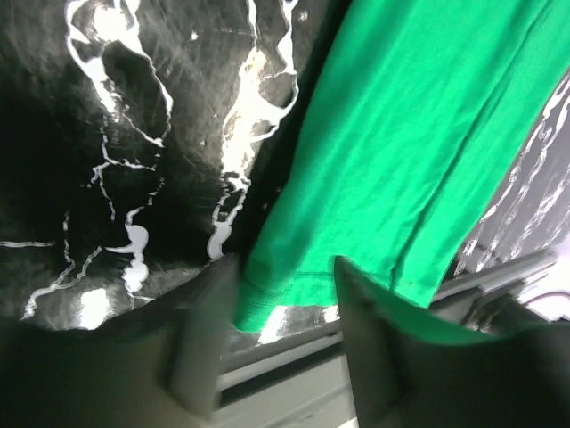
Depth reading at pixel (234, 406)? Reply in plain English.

0.21 meters.

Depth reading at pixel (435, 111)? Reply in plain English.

0.18 meters.

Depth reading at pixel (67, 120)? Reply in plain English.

0.09 meters.

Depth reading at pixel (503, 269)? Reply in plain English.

0.47 meters.

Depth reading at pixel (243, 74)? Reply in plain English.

0.11 meters.

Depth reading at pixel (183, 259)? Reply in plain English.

0.14 meters.

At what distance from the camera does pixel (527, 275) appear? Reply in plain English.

Close to 0.59 meters.

